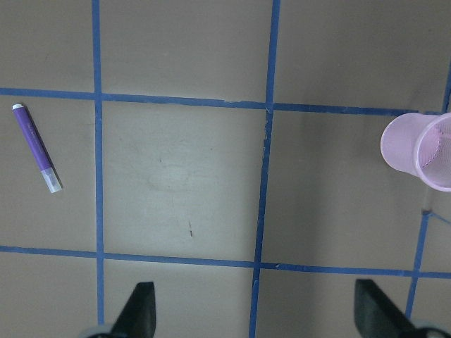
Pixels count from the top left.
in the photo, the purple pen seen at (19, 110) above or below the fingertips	Above.
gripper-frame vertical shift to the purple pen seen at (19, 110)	Up by 4.2 inches.
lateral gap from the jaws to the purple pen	Left by 12.0 inches.
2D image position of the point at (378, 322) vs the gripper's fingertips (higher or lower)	Lower.
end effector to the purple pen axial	12.0 inches.
